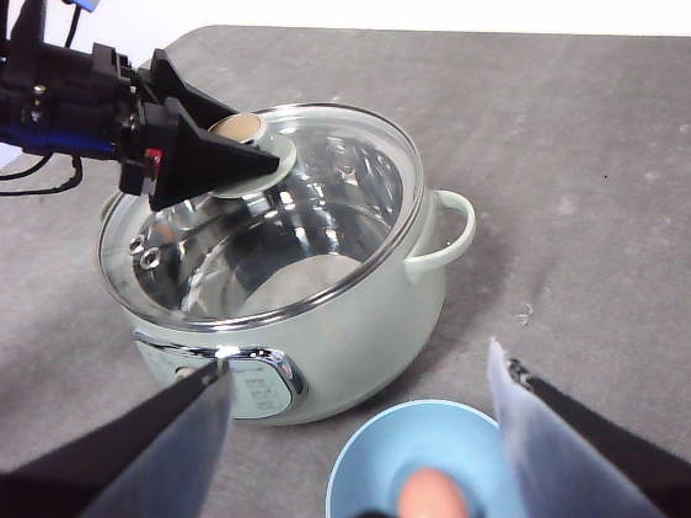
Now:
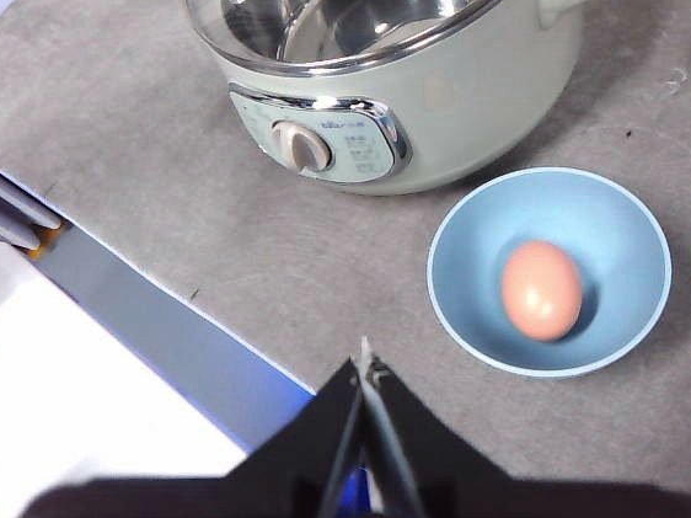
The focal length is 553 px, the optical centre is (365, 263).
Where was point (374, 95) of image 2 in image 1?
[272, 344]
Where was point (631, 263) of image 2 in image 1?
[508, 487]
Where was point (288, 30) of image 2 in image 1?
[191, 278]
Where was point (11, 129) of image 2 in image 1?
out of view
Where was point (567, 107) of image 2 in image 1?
[442, 336]
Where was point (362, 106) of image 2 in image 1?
[261, 354]
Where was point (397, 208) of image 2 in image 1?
[298, 436]
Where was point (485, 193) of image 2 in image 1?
[376, 425]
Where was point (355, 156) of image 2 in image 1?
[255, 396]
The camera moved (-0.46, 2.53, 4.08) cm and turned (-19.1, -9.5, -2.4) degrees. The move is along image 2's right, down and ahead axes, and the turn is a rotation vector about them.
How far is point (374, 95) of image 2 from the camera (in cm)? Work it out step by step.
In image 1: (272, 344)
Lens distortion: small
Without the rotation = (272, 344) rotated by (19.1, 9.5, 2.4) degrees = (366, 156)
Parallax in y = 156 - 95 = 61 px
Pixels from centre = 156 - 263 = -107 px
Depth = (focal length · move down - pixels from centre · move ahead) / parallax = (553 · 2.53 - (-107) · 4.08) / 61 = (1399.09 - (-436.56)) / 61 = 1835.65 / 61 = 30.1 cm
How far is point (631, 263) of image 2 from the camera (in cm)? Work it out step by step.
In image 1: (508, 487)
Lens distortion: small
Without the rotation = (508, 487) rotated by (19.1, 9.5, 2.4) degrees = (591, 305)
Parallax in y = 305 - 263 = 42 px
Pixels from centre = 305 - 263 = 42 px
Depth = (focal length · move down - pixels from centre · move ahead) / parallax = (553 · 2.53 - 42 · 4.08) / 42 = (1399.09 - 171.36) / 42 = 1227.73 / 42 = 29.2 cm
